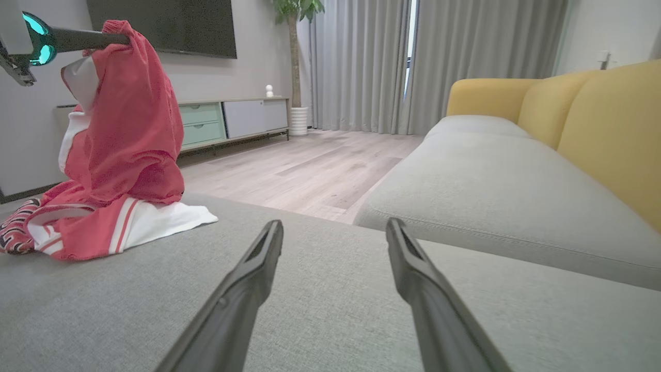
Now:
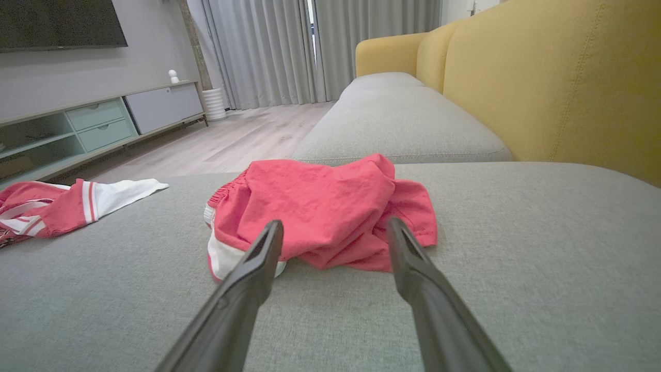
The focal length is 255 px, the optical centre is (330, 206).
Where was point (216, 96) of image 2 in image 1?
[302, 114]
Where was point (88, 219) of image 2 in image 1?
[111, 248]
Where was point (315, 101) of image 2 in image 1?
[395, 132]
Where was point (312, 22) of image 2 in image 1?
[409, 56]
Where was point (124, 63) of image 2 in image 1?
[230, 73]
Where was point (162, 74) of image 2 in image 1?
[260, 87]
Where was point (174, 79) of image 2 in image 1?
[269, 94]
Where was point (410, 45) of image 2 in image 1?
[516, 90]
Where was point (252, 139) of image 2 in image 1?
[325, 161]
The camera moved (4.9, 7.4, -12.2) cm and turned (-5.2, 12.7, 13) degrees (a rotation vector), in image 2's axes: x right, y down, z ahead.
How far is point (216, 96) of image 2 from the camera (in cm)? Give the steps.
Match in image 1: (302, 114)
Lens distortion: small
With the camera's turn undone = (302, 114) rotated by (5.2, -12.7, -13) degrees = (215, 97)
Disparity in x = 215 − 216 = -1 px, too small to triangulate
Estimated depth ≈ 311.3 cm
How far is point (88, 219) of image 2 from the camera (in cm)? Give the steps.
Match in image 1: (111, 248)
Lens distortion: too large to triangulate
Estimated depth ≈ 36.5 cm
